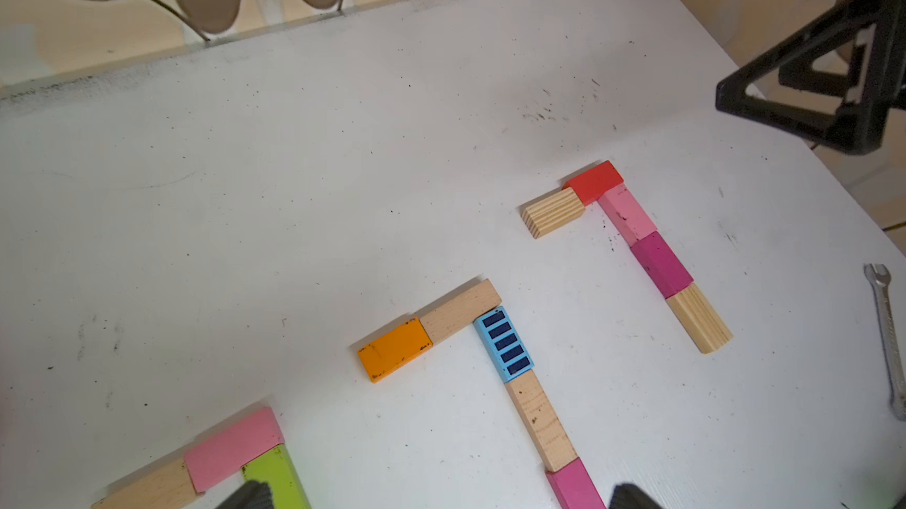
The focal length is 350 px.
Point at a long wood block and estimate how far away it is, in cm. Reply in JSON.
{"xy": [160, 493], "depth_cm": 23.9}
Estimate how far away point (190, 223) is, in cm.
31.6
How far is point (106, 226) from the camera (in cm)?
30.7
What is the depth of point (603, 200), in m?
0.374
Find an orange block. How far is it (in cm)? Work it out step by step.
Position in the image: (404, 343)
Endpoints: (364, 367), (425, 331)
Size in pixels = √((425 - 364)² + (367 - 331)²) = 71 px
Real size ≈ 5.7 cm
Distance = focal length · real size / size in pixels = 350 · 5.7 / 71 = 28.1 cm
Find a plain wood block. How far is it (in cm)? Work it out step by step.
Position in the image: (466, 306)
Endpoints: (426, 332), (494, 290)
Size in pixels = √((494 - 426)² + (332 - 290)²) = 80 px
Real size ≈ 7.2 cm
Distance = focal length · real size / size in pixels = 350 · 7.2 / 80 = 31.5 cm
